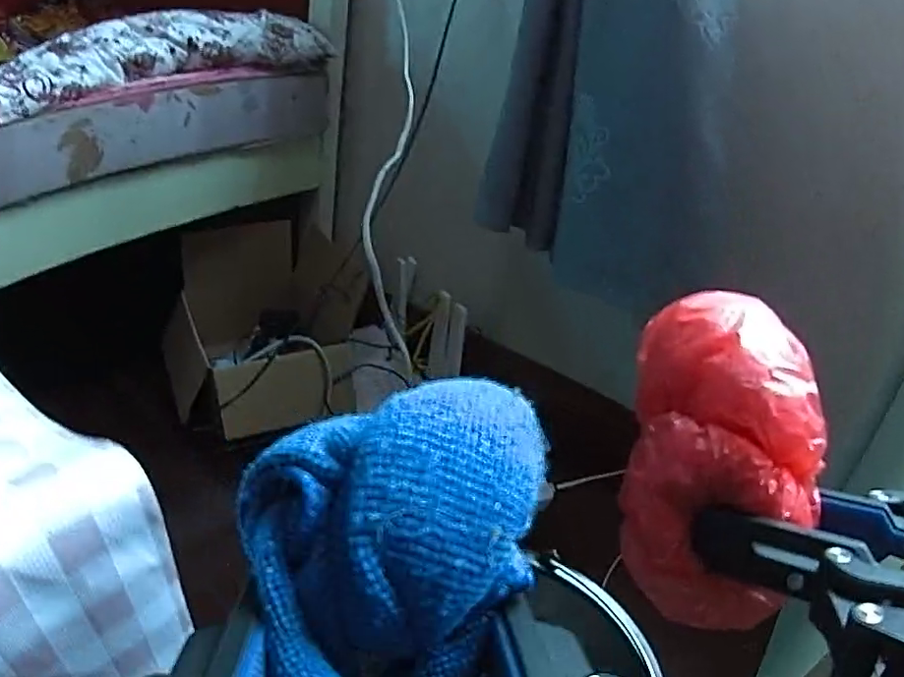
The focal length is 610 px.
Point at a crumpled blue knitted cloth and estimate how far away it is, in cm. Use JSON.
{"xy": [397, 542], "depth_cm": 9.2}
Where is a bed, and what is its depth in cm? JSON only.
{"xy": [83, 90], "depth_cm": 58.8}
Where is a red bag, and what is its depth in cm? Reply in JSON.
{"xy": [722, 444], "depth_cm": 14.4}
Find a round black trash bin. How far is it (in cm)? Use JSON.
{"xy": [633, 650], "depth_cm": 33.2}
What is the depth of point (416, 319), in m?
1.004
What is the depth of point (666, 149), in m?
0.475
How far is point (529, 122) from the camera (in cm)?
57.4
